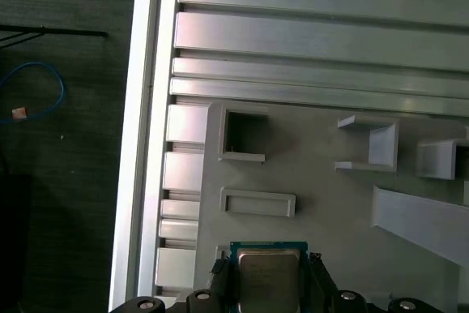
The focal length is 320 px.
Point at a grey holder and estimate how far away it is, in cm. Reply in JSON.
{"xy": [447, 163], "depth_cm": 23.0}
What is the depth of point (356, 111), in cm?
27.2
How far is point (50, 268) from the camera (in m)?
1.09
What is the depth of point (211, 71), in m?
0.27
